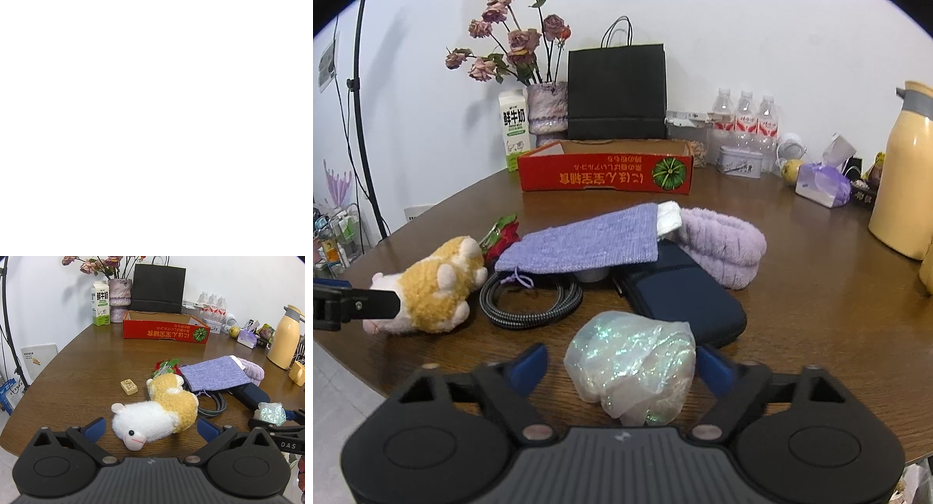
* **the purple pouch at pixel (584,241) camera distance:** 10.0 inches
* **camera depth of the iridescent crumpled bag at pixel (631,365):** 4.4 inches
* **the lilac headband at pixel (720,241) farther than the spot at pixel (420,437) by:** 7.5 inches
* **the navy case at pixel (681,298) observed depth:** 8.0 inches
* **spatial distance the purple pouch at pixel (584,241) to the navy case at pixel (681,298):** 4.1 inches
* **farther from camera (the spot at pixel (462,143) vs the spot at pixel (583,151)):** The spot at pixel (462,143)
